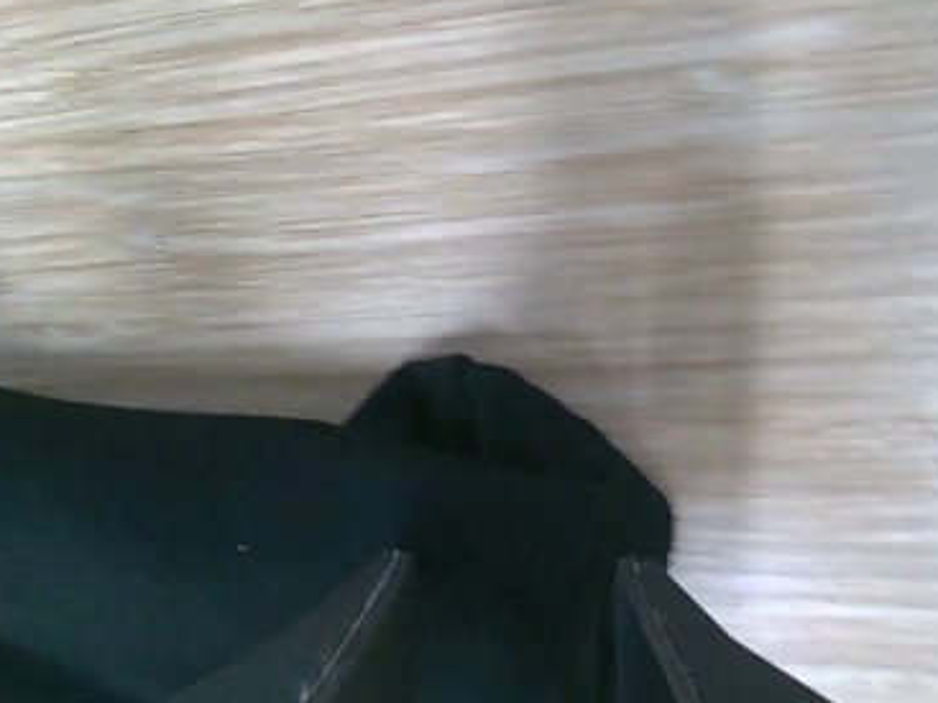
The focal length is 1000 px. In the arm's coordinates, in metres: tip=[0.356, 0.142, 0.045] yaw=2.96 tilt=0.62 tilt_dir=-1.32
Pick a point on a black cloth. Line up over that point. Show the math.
Black cloth: pixel (21, 563)
Going straight down, the gripper lands at: (528, 553)
Offset right in the picture ≈ -0.085 m
Offset up in the picture ≈ -0.006 m
Picture right, in the arm's axes = (cos(yaw), sin(yaw)) = (cos(2.96), sin(2.96)) = (-0.984, 0.181)
Picture up, in the arm's axes = (-sin(yaw), cos(yaw)) = (-0.181, -0.984)
Move = offset right × picture right + offset up × picture up = -0.085 × (-0.984, 0.181) + (-0.006) × (-0.181, -0.984) = (0.085, -0.009) m
Target = tip + move = (0.356, 0.142) + (0.085, -0.009) = (0.441, 0.133) m
Length of the move = √(0.085² + (-0.009)²) = 0.085 m
Lined up already (within 0.02 m)? 0.085 ≥ 0.02, so no
